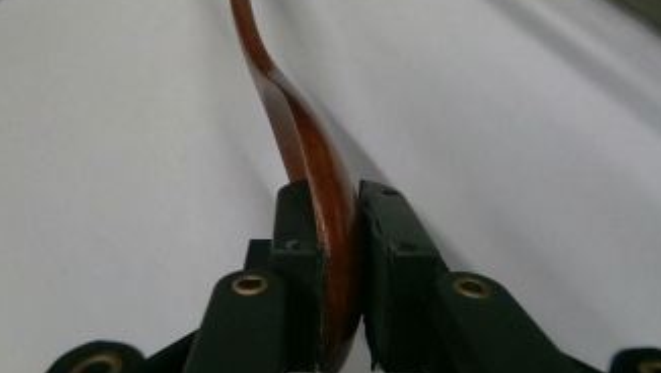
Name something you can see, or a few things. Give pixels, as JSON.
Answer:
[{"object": "wooden spoon", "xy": [299, 132]}]

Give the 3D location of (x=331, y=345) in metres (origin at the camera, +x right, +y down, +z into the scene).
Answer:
(0.000, 0.028, 0.078)

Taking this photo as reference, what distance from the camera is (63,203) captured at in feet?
0.479

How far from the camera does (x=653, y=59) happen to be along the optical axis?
15.7 centimetres

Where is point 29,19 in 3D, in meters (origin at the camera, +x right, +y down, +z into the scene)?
(-0.138, -0.077, 0.189)

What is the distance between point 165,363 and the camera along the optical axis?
0.200 feet

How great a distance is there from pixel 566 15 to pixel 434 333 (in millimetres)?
147

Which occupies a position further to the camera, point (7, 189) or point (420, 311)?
point (7, 189)

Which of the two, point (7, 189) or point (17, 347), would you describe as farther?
point (7, 189)

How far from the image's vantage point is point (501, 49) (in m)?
0.162

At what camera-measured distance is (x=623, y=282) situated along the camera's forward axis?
0.407 ft

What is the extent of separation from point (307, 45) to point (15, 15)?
142 mm

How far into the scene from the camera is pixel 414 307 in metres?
0.073

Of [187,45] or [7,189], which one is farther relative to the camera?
[187,45]

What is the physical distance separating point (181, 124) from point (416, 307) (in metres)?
0.116

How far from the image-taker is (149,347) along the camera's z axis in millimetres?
119

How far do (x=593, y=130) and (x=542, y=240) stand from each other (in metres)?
0.042

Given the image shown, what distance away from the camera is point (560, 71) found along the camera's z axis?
157mm
